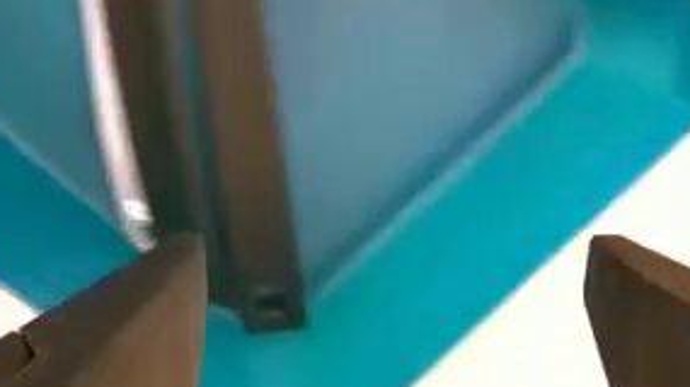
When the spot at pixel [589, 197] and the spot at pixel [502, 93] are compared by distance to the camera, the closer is the spot at pixel [589, 197].
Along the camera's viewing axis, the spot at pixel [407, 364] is 244 mm out.
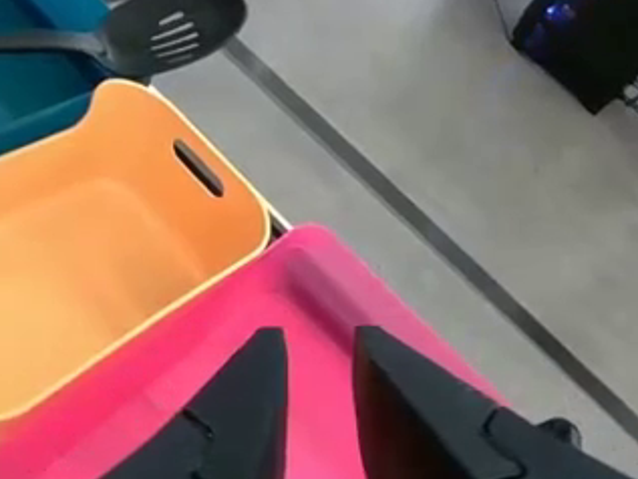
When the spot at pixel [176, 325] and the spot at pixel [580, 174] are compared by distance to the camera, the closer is the spot at pixel [176, 325].
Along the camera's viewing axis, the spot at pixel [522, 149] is 2251 mm out.
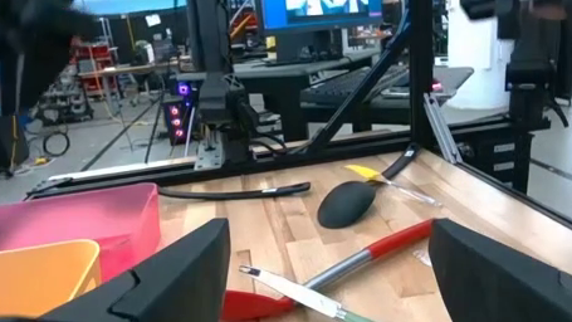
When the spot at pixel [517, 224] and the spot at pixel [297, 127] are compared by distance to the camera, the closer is the spot at pixel [517, 224].
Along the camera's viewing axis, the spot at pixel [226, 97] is 671 mm out.
